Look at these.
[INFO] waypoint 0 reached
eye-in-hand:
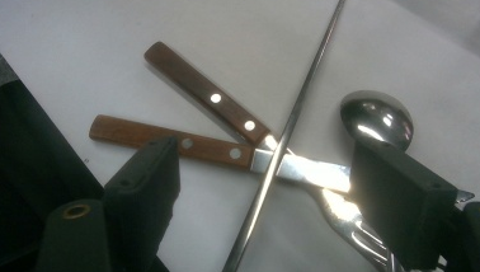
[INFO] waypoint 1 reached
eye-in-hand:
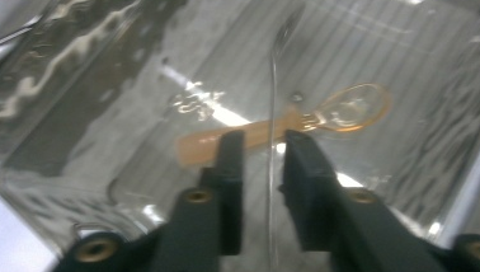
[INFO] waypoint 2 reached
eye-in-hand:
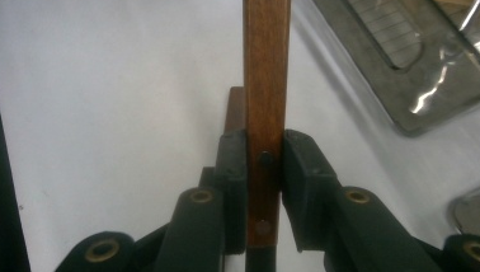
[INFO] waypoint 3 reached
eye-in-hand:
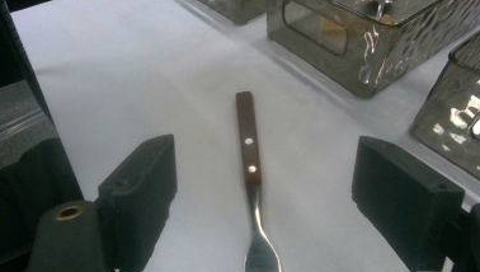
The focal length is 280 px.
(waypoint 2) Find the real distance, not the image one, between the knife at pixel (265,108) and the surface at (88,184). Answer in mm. 147 mm
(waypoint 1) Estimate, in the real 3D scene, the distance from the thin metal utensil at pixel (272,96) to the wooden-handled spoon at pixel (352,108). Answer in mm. 53 mm
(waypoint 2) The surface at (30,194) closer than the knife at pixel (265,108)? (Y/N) N
